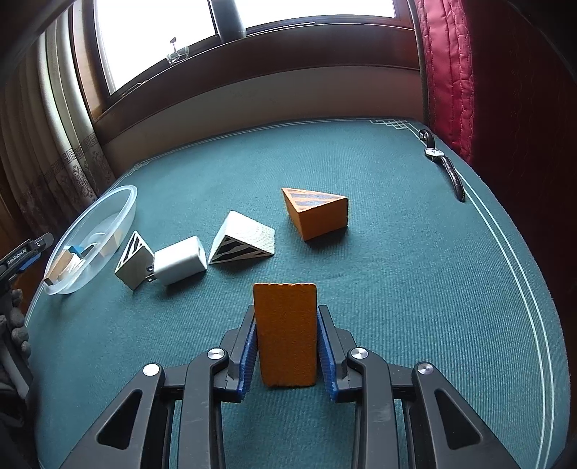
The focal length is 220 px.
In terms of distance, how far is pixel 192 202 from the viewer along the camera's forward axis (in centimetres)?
25.7

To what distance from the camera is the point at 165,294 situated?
0.17 meters

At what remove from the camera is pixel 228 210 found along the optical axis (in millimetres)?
226

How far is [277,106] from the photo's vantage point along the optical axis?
433mm

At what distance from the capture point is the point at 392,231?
0.548 ft

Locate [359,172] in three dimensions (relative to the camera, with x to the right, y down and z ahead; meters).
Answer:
(0.080, -0.093, 0.234)

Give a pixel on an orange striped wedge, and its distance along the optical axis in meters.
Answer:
(317, 213), 0.161 meters

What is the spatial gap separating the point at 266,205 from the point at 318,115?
35.5 centimetres

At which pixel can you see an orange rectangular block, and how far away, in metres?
(284, 331), 0.101 metres

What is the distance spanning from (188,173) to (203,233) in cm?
18.4

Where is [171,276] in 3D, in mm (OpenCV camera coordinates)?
(-95, 18, 158)

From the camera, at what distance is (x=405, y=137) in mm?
291

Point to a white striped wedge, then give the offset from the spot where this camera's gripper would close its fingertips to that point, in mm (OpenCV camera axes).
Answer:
(243, 239), offset (-35, -47, 33)

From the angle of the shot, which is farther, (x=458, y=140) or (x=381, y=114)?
(x=381, y=114)

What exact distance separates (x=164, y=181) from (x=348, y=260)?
343 millimetres

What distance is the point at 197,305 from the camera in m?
0.15

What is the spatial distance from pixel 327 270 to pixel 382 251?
0.04 m

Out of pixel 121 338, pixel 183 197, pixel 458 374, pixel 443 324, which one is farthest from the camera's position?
pixel 183 197

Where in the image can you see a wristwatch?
(445, 164)

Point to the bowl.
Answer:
(90, 237)

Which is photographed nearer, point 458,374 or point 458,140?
point 458,374

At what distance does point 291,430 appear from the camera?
3.49 inches

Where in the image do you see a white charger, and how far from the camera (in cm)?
[180, 260], 15.8 cm
